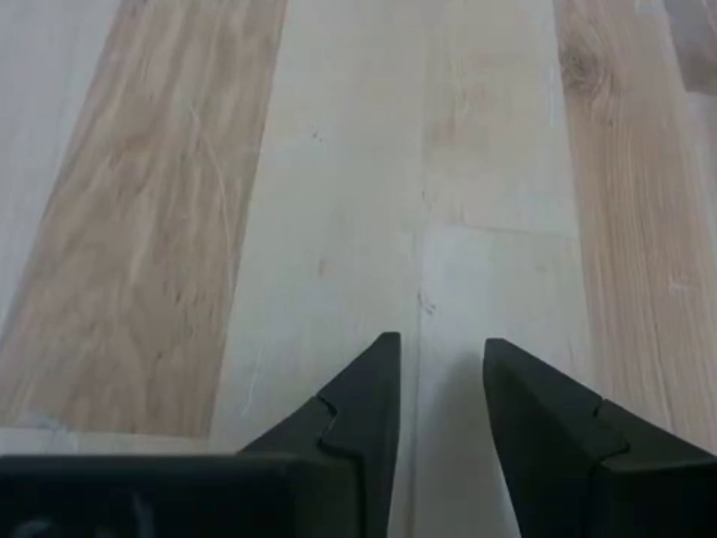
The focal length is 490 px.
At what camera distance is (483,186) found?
12.4 centimetres

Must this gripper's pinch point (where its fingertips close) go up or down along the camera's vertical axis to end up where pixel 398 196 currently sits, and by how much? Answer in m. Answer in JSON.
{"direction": "up", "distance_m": 0.037}

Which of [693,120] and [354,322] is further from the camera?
[693,120]

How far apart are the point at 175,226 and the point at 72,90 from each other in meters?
0.046

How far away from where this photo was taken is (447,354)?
0.349 ft

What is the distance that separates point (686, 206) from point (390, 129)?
0.273 ft

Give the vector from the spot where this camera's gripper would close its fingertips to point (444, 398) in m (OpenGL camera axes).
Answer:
(-0.001, -0.008, 0.005)

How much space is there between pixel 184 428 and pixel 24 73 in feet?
0.316

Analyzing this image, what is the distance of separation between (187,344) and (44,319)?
0.029 meters

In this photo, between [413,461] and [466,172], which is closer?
[413,461]

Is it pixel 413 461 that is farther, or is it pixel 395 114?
pixel 395 114

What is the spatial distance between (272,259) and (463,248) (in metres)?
0.045

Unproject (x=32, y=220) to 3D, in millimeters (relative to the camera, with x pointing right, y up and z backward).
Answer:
(-71, 11, -112)

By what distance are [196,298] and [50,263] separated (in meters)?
0.032

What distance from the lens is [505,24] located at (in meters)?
0.149

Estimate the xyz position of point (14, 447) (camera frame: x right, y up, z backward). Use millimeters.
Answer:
(-64, -34, -96)

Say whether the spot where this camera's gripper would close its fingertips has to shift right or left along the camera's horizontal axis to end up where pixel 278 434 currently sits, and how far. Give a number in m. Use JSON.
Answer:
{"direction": "left", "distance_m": 0.030}

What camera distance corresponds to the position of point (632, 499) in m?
0.049

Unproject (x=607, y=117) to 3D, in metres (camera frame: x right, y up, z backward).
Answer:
(0.072, 0.044, -0.135)

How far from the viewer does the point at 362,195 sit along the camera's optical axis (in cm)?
12.0

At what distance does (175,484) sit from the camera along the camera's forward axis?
37mm

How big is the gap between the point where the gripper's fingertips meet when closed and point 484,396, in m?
0.013

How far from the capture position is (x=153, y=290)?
0.108 meters

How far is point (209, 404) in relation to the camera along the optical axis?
10.0cm

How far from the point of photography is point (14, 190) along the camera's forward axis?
0.114 meters
